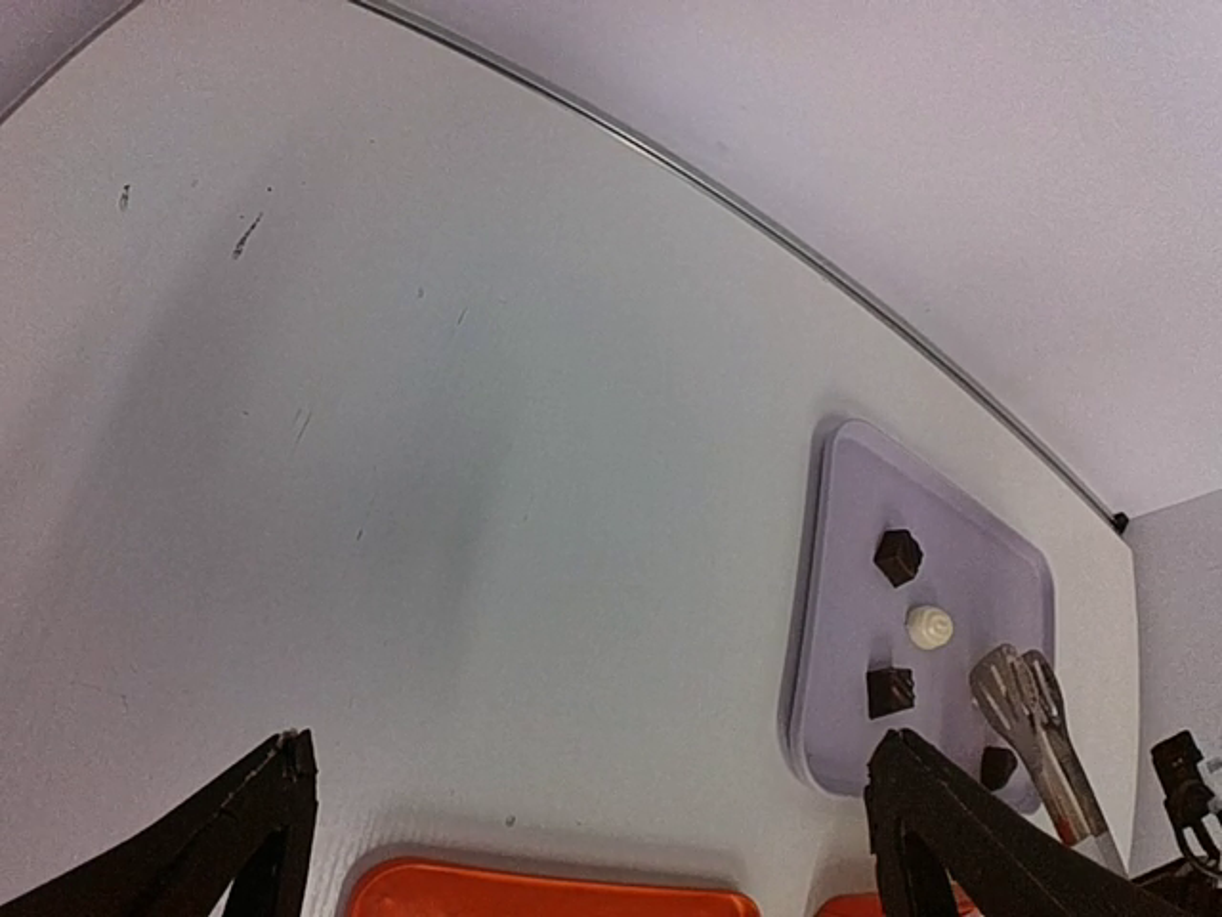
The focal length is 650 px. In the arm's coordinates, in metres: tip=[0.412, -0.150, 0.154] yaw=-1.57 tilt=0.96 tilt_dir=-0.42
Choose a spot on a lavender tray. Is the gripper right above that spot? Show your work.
Lavender tray: at (986, 574)
Spot straight below the gripper: (382, 733)
Gap right in the image ≈ 0.413 m
Gap up in the image ≈ 0.091 m
Image right, in the arm's axes = (cos(yaw), sin(yaw)) = (cos(-1.57), sin(-1.57)) = (0.001, -1.000)
Image up, in the arm's axes = (-sin(yaw), cos(yaw)) = (1.000, 0.001)
Move = gap right · image right + gap up · image up = 0.413 · (0.001, -1.000) + 0.091 · (1.000, 0.001) = (0.091, -0.413) m
Target = tip + move = (0.412, -0.150) + (0.091, -0.413) = (0.503, -0.563) m
Distance to move = √(0.091² + (-0.413)²) = 0.423 m
Lined up (within 0.02 m)? 0.423 ≥ 0.02, so no
